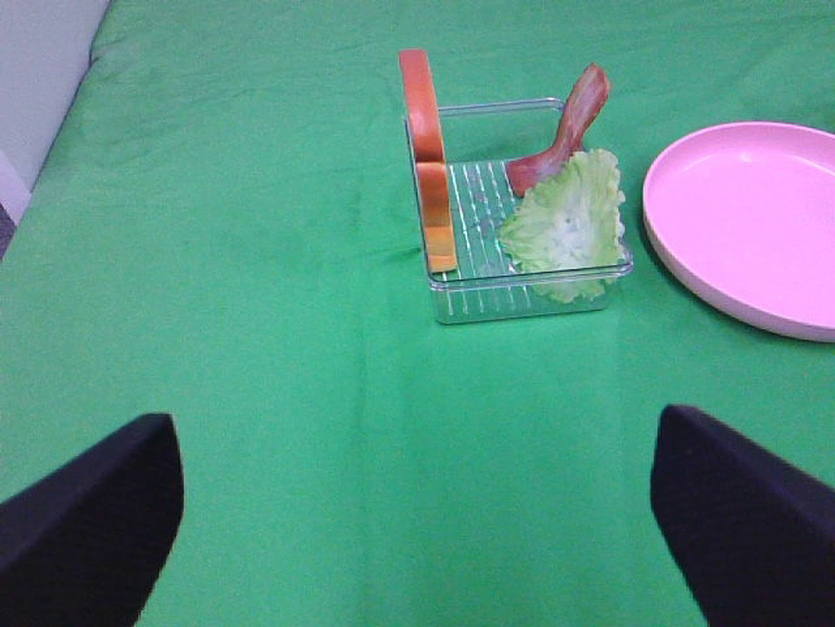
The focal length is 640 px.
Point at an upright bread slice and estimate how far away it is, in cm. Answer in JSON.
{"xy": [424, 157], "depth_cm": 39.7}
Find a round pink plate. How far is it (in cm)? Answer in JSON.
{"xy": [744, 216], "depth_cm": 49.1}
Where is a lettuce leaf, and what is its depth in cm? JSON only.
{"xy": [568, 226], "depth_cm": 47.7}
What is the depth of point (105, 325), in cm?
44.7
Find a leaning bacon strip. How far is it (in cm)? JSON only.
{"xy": [568, 131], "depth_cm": 50.2}
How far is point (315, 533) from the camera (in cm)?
35.2
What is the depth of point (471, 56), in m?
0.662
